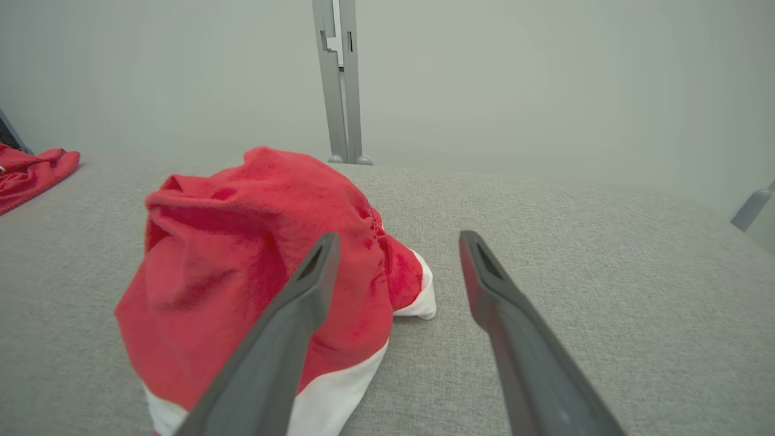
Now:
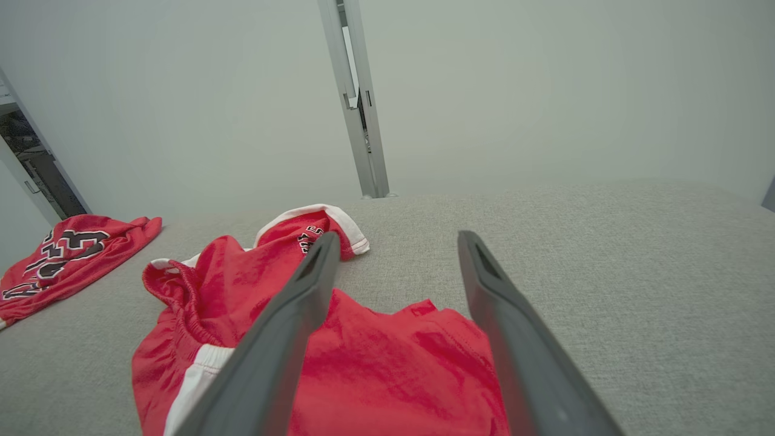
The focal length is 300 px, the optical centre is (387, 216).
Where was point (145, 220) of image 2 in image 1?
[60, 153]
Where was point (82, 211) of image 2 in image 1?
[5, 128]
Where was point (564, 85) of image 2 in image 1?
[569, 65]
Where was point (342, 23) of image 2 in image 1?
out of view
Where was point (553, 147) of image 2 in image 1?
[543, 132]
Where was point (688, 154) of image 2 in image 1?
[674, 161]
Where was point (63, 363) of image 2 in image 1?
out of view
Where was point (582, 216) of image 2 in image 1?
[569, 223]
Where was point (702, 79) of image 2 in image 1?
[709, 84]
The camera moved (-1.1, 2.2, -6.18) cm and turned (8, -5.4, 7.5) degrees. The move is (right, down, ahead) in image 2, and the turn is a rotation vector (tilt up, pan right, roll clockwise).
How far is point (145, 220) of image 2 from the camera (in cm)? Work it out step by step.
Same point in image 1: (60, 153)
Lens distortion: too large to triangulate
Estimated depth ≈ 53.6 cm
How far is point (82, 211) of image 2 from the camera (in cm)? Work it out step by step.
Same point in image 1: (5, 128)
Lens distortion: too large to triangulate
Estimated depth ≈ 97.2 cm
